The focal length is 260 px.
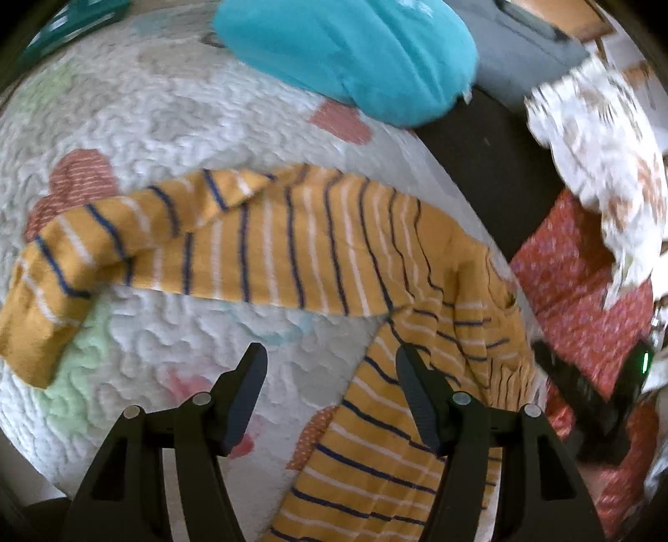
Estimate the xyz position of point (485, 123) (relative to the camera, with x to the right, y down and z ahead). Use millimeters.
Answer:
(274, -282, 335)

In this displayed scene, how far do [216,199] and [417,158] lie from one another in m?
0.32

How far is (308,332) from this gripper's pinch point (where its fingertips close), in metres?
0.07

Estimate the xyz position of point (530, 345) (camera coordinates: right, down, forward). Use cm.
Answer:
(45.7, 14.7, 45.0)

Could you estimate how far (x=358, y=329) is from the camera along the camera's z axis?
0.730ft

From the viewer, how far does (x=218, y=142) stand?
19.1 cm

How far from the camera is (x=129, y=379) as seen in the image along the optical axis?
0.11 meters

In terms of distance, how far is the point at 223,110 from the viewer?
0.20m

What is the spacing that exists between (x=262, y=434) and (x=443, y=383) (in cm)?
13.2

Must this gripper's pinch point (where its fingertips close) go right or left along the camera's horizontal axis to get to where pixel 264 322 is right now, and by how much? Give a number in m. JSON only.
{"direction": "left", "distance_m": 0.049}

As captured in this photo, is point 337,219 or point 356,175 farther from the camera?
point 356,175

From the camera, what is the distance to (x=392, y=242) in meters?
0.27

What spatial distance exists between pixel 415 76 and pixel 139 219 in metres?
0.34

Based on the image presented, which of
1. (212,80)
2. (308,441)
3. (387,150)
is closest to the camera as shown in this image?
(308,441)

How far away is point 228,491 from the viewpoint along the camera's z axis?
0.400 ft

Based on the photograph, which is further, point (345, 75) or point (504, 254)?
point (504, 254)

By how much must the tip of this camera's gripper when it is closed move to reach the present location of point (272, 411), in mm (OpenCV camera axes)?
(-42, 56, 30)

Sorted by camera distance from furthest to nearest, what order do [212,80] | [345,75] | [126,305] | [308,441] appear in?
[345,75] > [212,80] > [308,441] > [126,305]

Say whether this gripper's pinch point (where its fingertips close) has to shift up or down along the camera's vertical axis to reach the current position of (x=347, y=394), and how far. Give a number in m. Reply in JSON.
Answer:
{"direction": "down", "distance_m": 0.055}

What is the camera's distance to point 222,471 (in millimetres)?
126

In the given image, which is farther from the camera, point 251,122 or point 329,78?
point 329,78

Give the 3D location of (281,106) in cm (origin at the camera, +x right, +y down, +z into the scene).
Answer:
(-5.8, -19.8, 23.9)

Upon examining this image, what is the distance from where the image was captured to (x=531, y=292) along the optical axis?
1.591 feet

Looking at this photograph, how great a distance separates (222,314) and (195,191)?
0.09m

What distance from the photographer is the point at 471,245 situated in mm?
346

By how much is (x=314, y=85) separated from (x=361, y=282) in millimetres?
250

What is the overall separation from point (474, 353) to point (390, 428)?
15.4 centimetres
